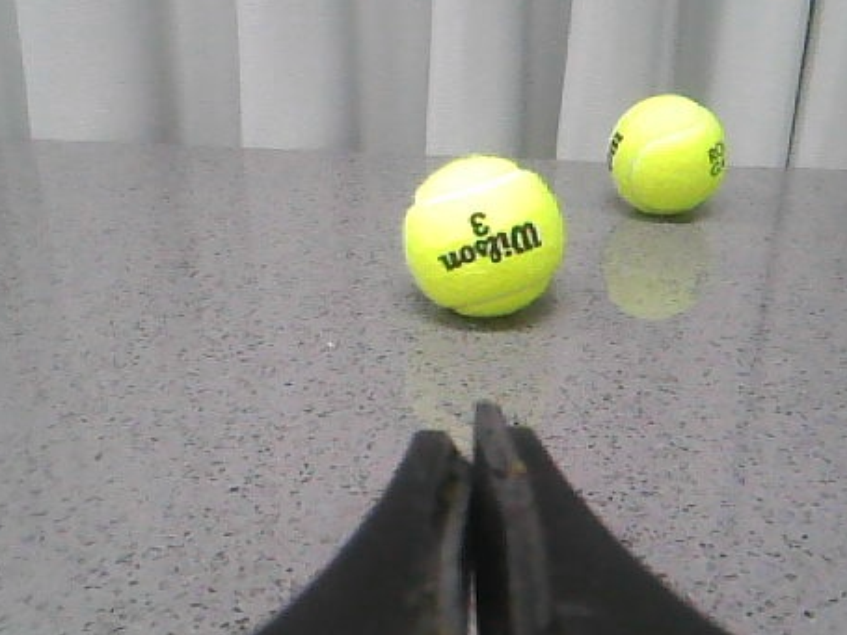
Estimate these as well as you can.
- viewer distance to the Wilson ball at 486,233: 353 mm
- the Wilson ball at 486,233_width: 65 mm
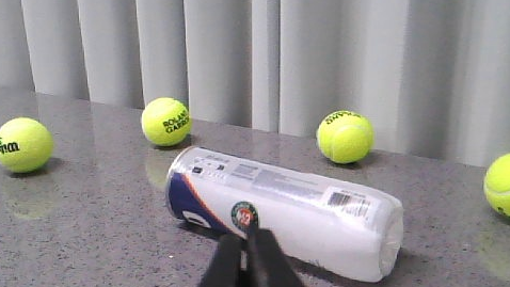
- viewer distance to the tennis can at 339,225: 403 mm
